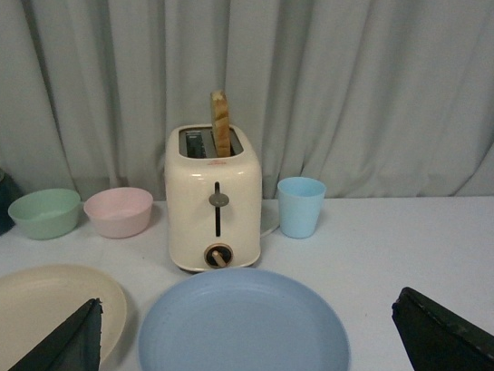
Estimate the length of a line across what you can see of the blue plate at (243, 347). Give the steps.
Actual size ≈ 22.2 cm
Edges: (139, 350), (349, 350)
Size in the image = 349 − 139 = 210 px
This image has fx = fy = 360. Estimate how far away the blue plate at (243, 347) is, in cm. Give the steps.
Depth = focal length × actual size / size in the image = 360 × 22.2 / 210 = 38.1 cm
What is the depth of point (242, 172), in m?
0.458
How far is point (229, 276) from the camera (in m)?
0.488
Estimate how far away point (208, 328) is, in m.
0.431
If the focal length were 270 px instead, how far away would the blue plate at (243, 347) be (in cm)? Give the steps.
Depth = focal length × actual size / size in the image = 270 × 22.2 / 210 = 28.5 cm
